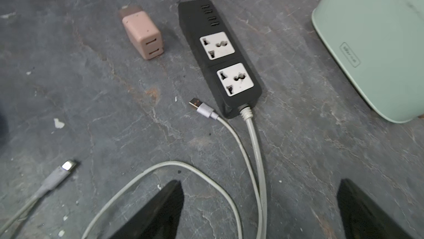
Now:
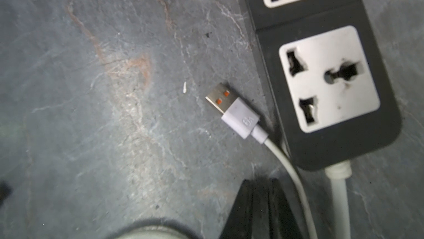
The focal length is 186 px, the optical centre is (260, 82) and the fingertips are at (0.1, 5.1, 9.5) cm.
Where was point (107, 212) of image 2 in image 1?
[140, 162]
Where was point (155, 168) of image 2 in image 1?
[164, 136]
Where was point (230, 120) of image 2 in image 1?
[200, 110]
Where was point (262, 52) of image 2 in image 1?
[210, 73]
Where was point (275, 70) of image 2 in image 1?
[216, 78]
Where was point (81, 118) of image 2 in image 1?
[121, 120]
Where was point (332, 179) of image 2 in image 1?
[246, 120]
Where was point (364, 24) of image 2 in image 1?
[244, 62]
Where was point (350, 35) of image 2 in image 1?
[240, 65]
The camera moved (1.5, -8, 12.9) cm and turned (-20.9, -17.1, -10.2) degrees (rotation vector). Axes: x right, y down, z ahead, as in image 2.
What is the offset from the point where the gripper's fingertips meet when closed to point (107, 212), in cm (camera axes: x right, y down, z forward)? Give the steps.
In image 1: (140, 162)
Lens distortion: small
Corrected for the turn = (140, 162) rotated by (20.9, 17.1, 10.2) degrees = (208, 71)
Parallax in y = 71 - 212 = -141 px
Pixels from centre = 71 - 82 = -11 px
Depth = (focal length * move down - pixels from centre * move ahead) / parallax = (186 * (-8) - (-11) * 12.9) / (-141) = (-1488 - (-141.9)) / (-141) = -1346.1 / (-141) = 9.5 cm
Right of the camera ≈ -7.8 cm
Down from the camera ≈ 6.3 cm
From the fingertips = (right, down, depth) - fingertips = (-7.8, 6.3, 9.5) - (0.1, 5.1, 9.5) = (-7.9, 1.2, 0.0) cm
Is that point where the fingertips would close? no
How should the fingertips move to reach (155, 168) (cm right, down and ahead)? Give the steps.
In image 1: (164, 136)
Lens distortion: small
Corrected for the turn = (164, 136) rotated by (20.9, 17.1, 10.2) degrees = (227, 54)
Parallax in y = 54 - 168 = -114 px
Pixels from centre = 54 - 82 = -28 px
Depth = (focal length * move down - pixels from centre * move ahead) / parallax = (186 * (-8) - (-28) * 12.9) / (-114) = (-1488 - (-361.2)) / (-114) = -1126.8 / (-114) = 9.9 cm
Right of the camera ≈ -5.6 cm
Down from the camera ≈ 4.3 cm
From the fingertips = (right, down, depth) - fingertips = (-5.6, 4.3, 9.9) - (0.1, 5.1, 9.5) = (-5.7, -0.8, 0.4) cm
Is that point where the fingertips would close? no
